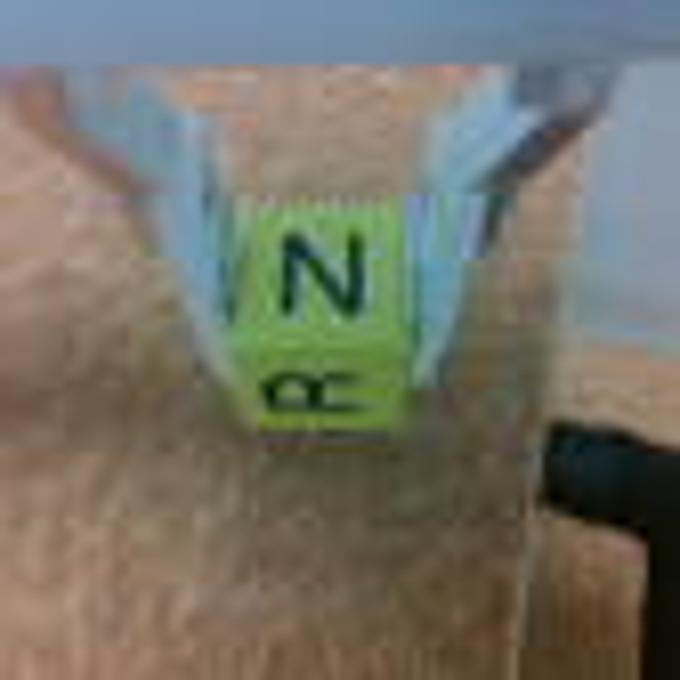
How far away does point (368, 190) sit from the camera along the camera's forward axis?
0.254 meters

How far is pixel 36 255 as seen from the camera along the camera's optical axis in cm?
23.8

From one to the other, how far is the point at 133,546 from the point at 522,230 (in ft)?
0.448

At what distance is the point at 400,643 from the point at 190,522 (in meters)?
0.054

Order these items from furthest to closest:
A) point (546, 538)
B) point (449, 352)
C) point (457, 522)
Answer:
point (546, 538), point (449, 352), point (457, 522)

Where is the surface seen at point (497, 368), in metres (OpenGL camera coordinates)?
(0.039, -0.007, -0.220)

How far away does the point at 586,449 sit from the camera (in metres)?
0.280

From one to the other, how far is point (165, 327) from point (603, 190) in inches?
12.58

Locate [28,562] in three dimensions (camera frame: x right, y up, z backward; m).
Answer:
(-0.070, -0.048, -0.188)

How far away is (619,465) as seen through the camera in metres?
0.277

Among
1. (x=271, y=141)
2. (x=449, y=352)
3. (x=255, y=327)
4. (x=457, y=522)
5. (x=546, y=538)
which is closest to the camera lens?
(x=255, y=327)

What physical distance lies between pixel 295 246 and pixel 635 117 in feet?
1.047

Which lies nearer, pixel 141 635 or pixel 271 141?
pixel 141 635

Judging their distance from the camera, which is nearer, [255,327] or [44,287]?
[255,327]

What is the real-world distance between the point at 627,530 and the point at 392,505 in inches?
4.69

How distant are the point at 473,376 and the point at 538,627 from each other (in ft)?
0.901

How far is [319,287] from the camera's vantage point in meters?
0.179

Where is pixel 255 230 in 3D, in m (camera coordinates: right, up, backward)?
(-0.020, 0.024, -0.186)

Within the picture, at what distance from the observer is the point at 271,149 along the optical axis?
26.3 centimetres

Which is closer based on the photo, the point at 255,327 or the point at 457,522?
the point at 255,327

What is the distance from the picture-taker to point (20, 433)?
206mm

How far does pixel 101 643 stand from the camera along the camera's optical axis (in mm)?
178

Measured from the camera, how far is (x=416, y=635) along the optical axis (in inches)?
7.10
